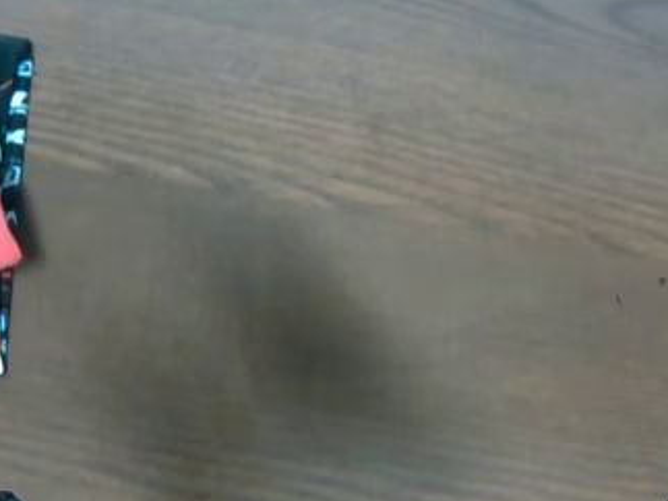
[request] Does the point at (424,328) fall at a range of less than 200 millimeters from the camera? Reply YES or NO.
[reply] NO
[request] The point at (356,481) — depth?
[reply] 327 millimeters
[request] What's the depth of the point at (141,164) in this frame?
[reply] 408 millimeters
[request] Estimate the distance between the camera and the point at (501,195).
[reply] 439 millimeters
[request] The point at (216,286): less than 170 millimeters from camera? Reply YES or NO.
[reply] NO
